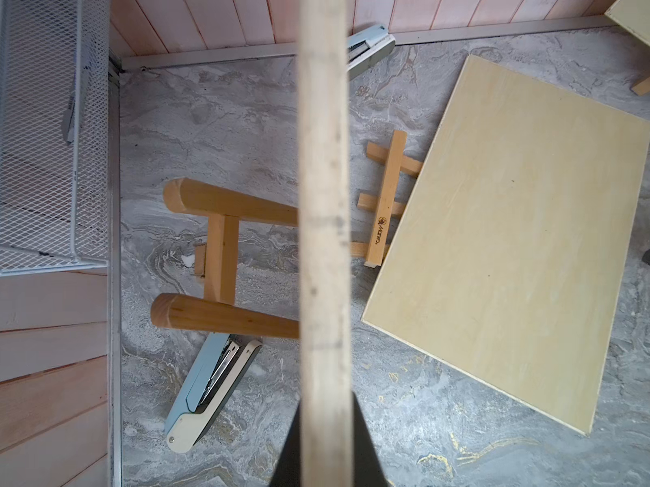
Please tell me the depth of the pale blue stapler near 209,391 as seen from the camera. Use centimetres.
35.2 centimetres
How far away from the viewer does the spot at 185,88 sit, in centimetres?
45.6 centimetres
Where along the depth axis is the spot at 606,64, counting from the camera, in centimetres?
45.5 centimetres
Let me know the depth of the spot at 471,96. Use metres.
0.409 metres
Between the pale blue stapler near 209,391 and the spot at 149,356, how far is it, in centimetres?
11.5 centimetres
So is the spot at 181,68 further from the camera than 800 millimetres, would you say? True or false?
False
